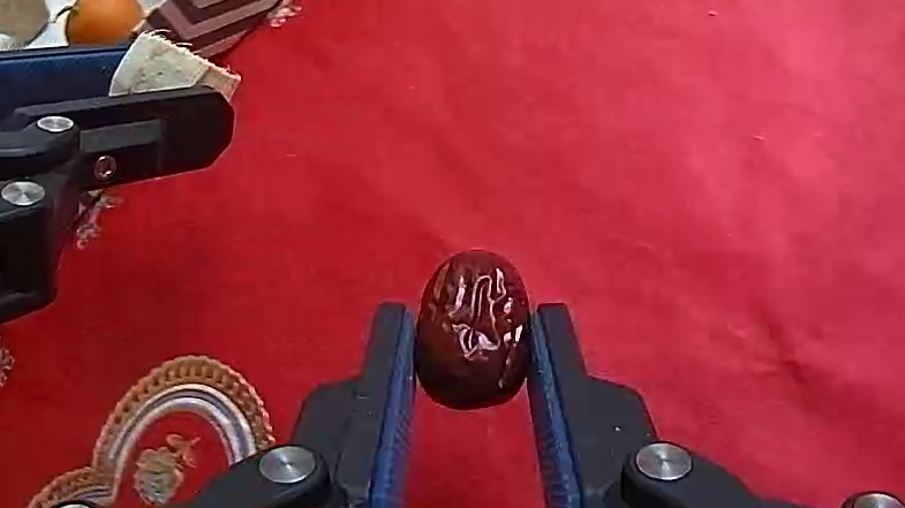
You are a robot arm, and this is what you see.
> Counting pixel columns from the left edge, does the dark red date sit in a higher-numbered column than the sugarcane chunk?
yes
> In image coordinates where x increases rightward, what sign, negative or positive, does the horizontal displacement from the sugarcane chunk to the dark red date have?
positive
